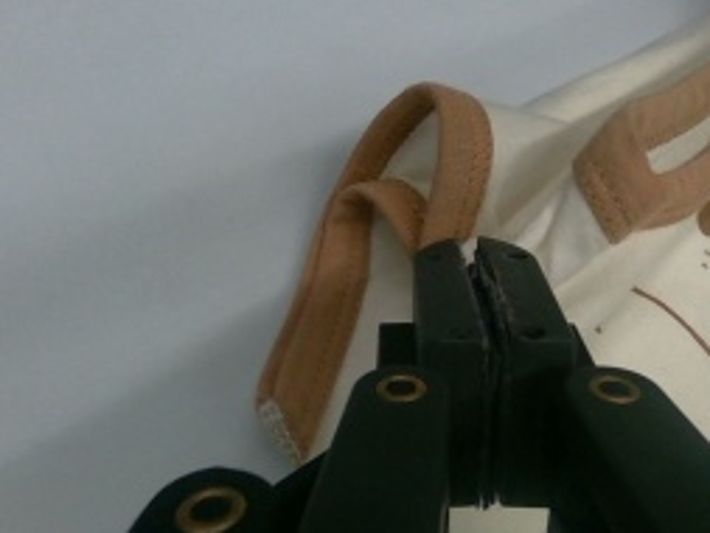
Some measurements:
[request] From where the camera stands, is pixel x=346, y=453 or pixel x=242, y=189 closer?
[reply] pixel x=346, y=453
[request] Of the two, pixel x=4, y=175 and pixel x=498, y=147, which is closest to the camera?
[reply] pixel x=498, y=147
[request] Give me the range from the camera to pixel x=590, y=427.
[reply] 6.4 cm
[request] Tell me if pixel x=520, y=405 is farther away than pixel x=186, y=124.
[reply] no
[request] Estimate how far pixel x=186, y=124 lies from pixel x=4, y=175 in the physical scene.
[reply] 4.3 cm
[request] Between pixel x=242, y=189 and pixel x=590, y=427, what's the distance?
[reply] 10.9 cm
